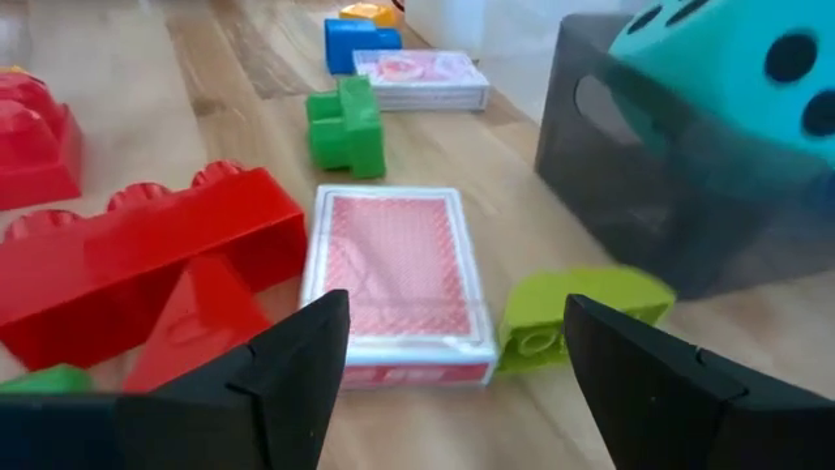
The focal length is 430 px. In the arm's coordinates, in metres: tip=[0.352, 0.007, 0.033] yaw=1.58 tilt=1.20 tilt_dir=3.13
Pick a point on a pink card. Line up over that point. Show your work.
Pink card: pixel (394, 265)
Where the gripper would land: (440, 405)
Offset right in the image ≈ -0.018 m
Offset up in the image ≈ 0.045 m
Image right, in the arm's axes = (cos(yaw), sin(yaw)) = (cos(1.58), sin(1.58)) = (-0.009, 1.000)
Image up, in the arm's axes = (-sin(yaw), cos(yaw)) = (-1.000, -0.009)
Move = offset right × image right + offset up × image up = -0.018 × (-0.009, 1.000) + 0.045 × (-1.000, -0.009) = (-0.045, -0.018) m
New position = tip + move = (0.352, 0.007) + (-0.045, -0.018) = (0.307, -0.011) m
Length of the move = √((-0.045)² + (-0.018)²) = 0.048 m
Lined up before moving (within 0.02 m)? 0.048 ≥ 0.02, so no
